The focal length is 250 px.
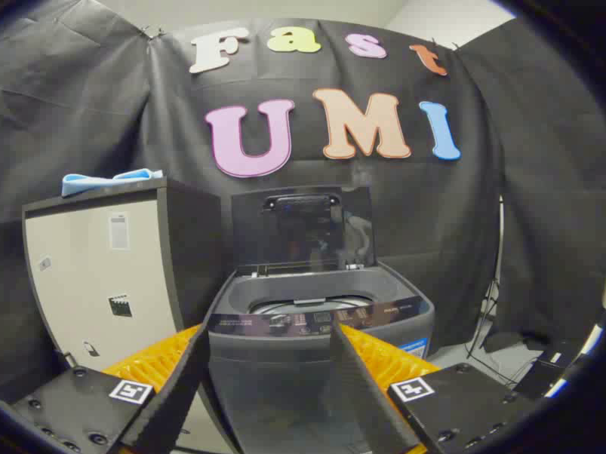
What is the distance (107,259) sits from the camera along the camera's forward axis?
271mm

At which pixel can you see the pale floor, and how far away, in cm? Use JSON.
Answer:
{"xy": [447, 356], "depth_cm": 85.5}

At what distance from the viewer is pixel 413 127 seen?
0.786m

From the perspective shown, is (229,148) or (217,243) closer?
(217,243)

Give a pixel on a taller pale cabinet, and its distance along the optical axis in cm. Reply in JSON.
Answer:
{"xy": [106, 283], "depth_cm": 27.3}

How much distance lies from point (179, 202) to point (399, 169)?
2.337 feet

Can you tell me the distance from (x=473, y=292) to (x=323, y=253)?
792 mm

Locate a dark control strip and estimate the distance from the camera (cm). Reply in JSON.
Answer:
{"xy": [315, 321], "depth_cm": 33.4}

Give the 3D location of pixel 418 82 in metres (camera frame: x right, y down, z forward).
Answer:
(0.514, -0.700, 0.793)

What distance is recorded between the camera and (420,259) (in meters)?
0.810

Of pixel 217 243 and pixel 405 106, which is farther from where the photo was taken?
pixel 405 106

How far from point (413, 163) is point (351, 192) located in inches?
14.90

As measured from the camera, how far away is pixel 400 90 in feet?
2.559

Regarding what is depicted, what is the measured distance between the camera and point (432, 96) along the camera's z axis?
80.2 cm

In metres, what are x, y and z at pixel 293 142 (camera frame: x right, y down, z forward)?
(-0.024, -0.308, 0.749)

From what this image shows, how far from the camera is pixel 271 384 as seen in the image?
28.1cm

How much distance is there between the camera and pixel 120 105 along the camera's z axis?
567 millimetres

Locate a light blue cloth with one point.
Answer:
[106,181]

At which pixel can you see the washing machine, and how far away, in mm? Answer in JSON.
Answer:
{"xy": [315, 360], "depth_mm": 281}

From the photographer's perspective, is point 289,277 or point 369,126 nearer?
point 289,277

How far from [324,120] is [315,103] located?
0.259 ft

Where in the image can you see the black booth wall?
(27, 141)

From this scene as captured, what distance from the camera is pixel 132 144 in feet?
2.228
